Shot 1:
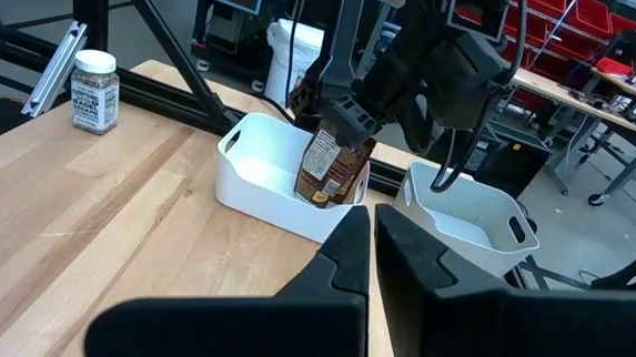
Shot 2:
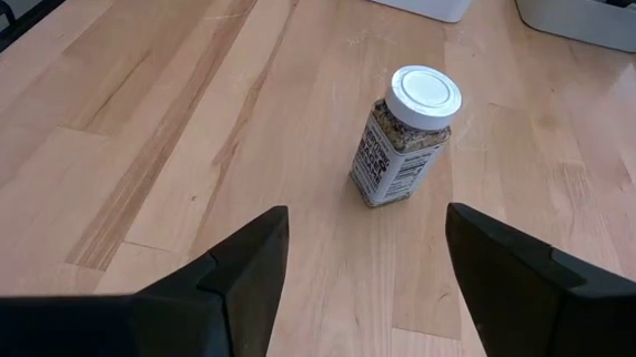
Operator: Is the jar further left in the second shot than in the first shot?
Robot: no
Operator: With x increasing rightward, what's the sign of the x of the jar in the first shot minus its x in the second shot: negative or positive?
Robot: negative
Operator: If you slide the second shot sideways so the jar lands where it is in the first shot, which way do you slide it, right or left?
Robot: left
